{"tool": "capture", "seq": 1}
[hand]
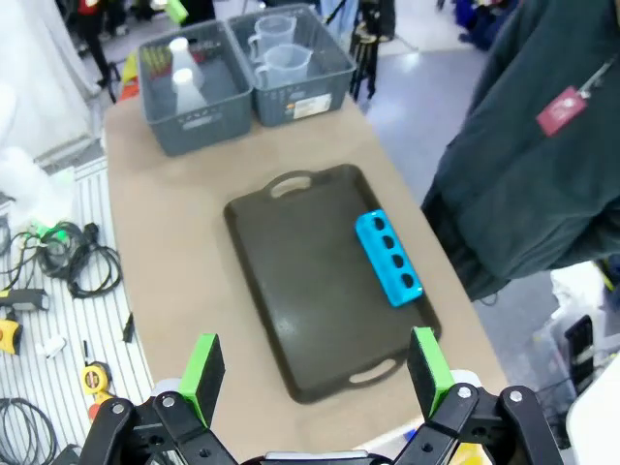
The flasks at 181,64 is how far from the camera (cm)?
70.1 cm.
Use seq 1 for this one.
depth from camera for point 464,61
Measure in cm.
236.3 cm.
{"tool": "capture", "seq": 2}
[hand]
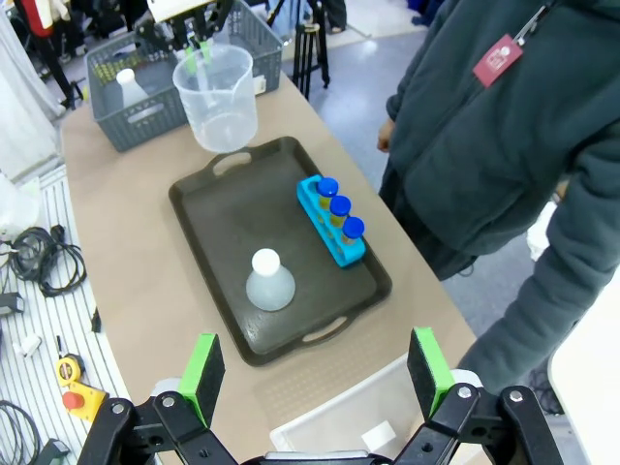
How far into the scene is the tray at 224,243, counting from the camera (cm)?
64.0 cm.
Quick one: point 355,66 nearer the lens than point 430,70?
No.
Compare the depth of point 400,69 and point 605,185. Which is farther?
Point 400,69.
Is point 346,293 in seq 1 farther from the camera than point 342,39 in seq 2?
No.
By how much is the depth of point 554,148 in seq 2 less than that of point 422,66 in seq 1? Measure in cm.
189.3 cm.
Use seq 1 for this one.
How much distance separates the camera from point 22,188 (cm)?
60.9 cm.
